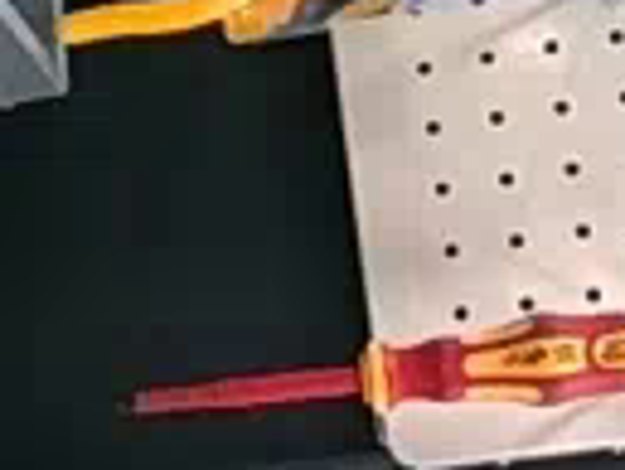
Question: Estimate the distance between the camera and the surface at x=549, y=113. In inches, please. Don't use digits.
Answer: twenty inches

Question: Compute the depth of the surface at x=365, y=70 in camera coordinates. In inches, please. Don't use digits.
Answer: twenty inches

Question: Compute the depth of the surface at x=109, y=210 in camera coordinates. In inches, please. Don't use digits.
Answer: twenty-two inches

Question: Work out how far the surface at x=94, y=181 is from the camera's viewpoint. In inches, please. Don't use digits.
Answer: twenty-two inches

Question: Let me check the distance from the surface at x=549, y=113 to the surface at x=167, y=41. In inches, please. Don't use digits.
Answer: eight inches

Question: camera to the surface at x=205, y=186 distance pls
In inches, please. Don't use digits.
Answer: twenty-two inches

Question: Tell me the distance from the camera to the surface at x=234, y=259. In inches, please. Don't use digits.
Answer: twenty-one inches

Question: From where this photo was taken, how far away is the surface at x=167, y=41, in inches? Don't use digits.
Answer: twenty-two inches

